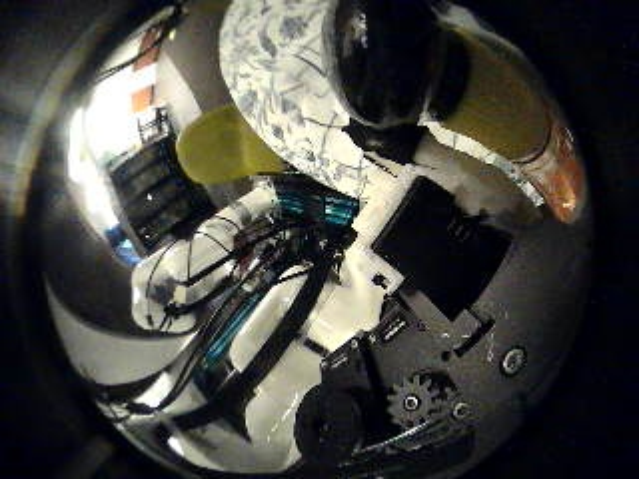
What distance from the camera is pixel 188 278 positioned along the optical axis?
10.22 inches

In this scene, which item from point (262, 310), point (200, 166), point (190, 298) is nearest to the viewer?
point (262, 310)

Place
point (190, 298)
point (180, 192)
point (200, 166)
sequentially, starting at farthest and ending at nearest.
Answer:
1. point (180, 192)
2. point (200, 166)
3. point (190, 298)

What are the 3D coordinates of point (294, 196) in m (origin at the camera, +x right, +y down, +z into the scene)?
(-0.078, -0.137, 0.528)

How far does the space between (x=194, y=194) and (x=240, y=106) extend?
11.115 feet

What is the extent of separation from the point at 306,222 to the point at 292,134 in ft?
1.126

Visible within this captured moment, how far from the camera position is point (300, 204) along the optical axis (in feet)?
1.786

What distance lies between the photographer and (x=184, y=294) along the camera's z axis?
236 mm

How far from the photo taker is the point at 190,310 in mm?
304

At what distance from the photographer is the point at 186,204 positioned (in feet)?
8.485

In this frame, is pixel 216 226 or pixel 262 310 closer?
pixel 262 310

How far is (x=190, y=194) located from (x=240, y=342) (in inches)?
144.08

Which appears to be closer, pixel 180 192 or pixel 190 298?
pixel 190 298

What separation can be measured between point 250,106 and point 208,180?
669 mm

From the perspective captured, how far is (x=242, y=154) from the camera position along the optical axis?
0.863m

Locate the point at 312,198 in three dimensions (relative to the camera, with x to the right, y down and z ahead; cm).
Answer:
(-1.4, -12.2, 49.8)

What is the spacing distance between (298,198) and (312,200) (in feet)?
0.187

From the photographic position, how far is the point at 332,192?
0.448 meters

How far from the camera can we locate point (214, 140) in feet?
2.236

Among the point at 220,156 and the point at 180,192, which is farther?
the point at 180,192

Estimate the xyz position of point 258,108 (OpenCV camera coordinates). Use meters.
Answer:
(-0.148, -0.323, 0.302)

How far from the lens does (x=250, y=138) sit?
82.7cm

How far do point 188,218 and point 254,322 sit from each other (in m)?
3.728
